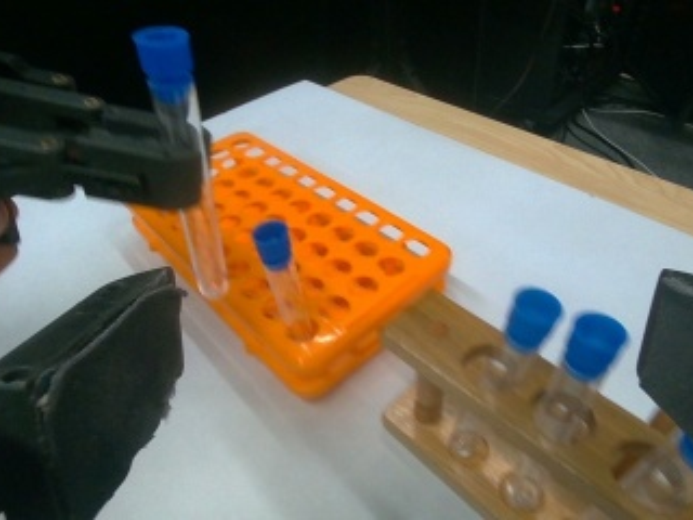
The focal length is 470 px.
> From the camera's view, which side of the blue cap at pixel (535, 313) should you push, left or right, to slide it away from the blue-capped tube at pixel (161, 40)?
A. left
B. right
A. left
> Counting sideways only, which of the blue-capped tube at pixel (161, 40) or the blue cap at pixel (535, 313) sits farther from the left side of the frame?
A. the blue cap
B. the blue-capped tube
A. the blue cap
